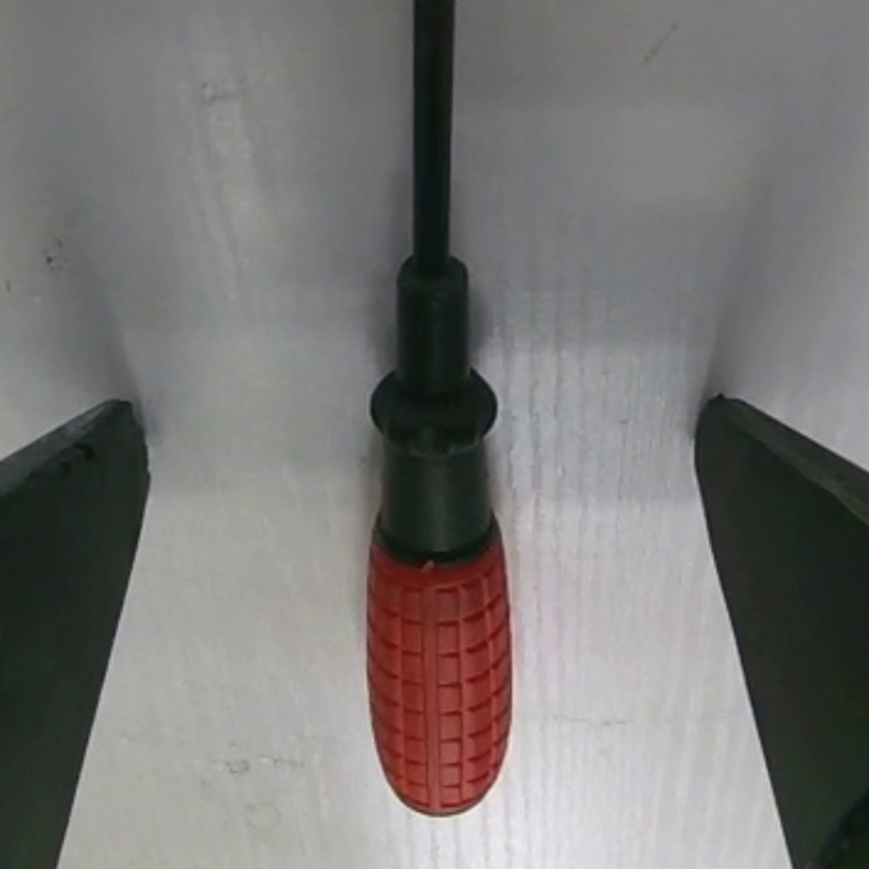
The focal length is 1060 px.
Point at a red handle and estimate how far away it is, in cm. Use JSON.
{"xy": [441, 601], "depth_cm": 14.6}
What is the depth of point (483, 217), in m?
0.131
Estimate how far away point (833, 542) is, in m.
0.102
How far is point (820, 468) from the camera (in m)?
0.112
